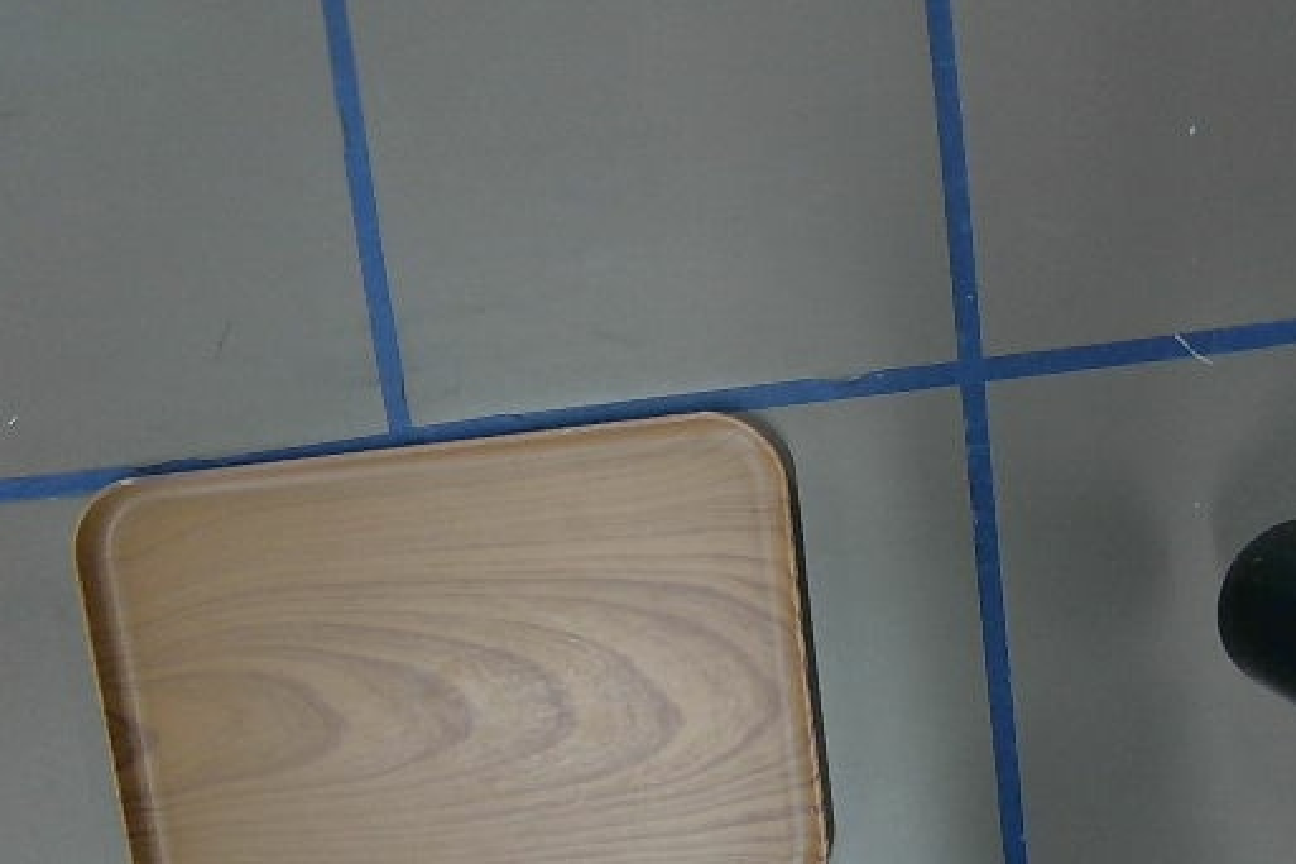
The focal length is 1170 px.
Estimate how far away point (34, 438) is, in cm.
51.0
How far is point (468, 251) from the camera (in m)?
0.49
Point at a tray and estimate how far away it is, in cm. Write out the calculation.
Pixel: (463, 693)
Edges: (108, 737), (806, 659)
Apparent size = sqrt((806 - 108)**2 + (737 - 659)**2) = 702 px
Real size ~ 31.4 cm
Distance = focal length * real size / apparent size = 1170 * 31.4 / 702 = 52.3 cm
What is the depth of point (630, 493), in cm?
50.1
